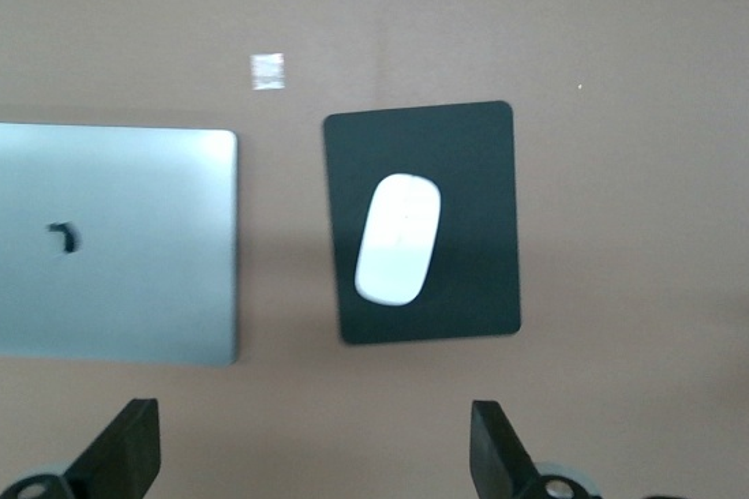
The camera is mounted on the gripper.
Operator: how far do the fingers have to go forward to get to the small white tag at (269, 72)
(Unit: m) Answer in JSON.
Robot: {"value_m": 0.302}
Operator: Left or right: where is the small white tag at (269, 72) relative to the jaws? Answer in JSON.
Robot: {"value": "left"}
